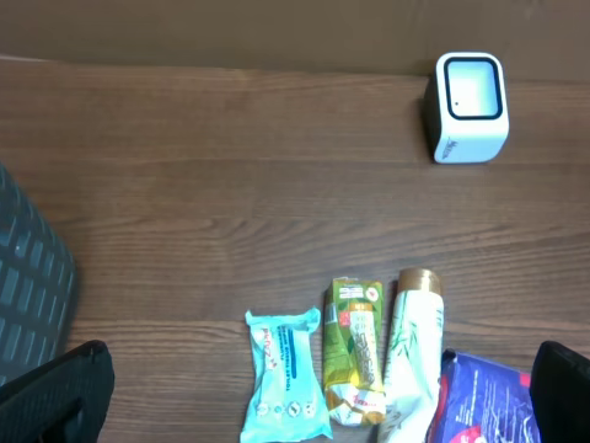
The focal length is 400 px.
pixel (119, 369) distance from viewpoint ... 0.408 m
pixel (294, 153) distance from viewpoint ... 0.528 m
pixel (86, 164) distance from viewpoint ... 0.514 m
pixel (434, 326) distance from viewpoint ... 0.385 m
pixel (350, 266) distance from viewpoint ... 0.461 m
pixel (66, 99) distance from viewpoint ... 0.559 m
